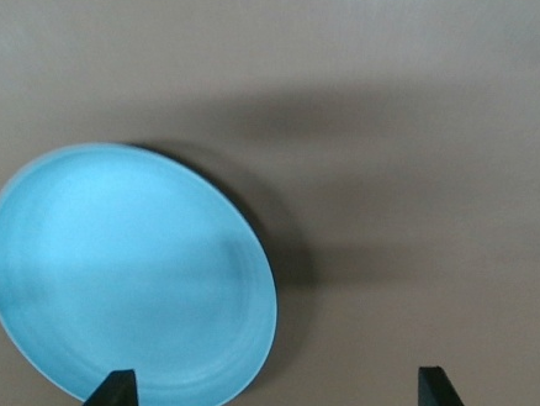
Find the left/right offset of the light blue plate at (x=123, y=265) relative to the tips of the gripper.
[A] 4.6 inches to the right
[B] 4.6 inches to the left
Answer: [B] 4.6 inches to the left
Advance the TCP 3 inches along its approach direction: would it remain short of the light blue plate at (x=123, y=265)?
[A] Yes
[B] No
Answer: [A] Yes
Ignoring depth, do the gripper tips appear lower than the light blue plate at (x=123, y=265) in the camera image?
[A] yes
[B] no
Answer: [A] yes
